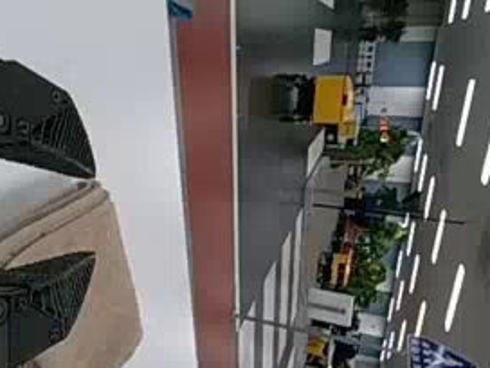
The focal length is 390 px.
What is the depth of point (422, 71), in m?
13.85
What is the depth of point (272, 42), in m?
4.02
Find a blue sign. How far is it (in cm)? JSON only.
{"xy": [440, 365], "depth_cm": 303.3}
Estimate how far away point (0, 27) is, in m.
0.29
